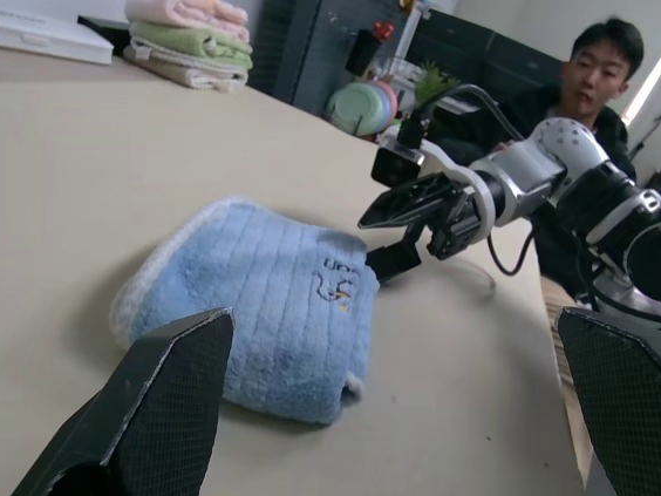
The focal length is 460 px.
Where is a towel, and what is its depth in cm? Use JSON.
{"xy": [297, 282], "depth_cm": 26.8}
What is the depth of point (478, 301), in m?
0.412
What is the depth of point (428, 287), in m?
0.396
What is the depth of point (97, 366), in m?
0.203
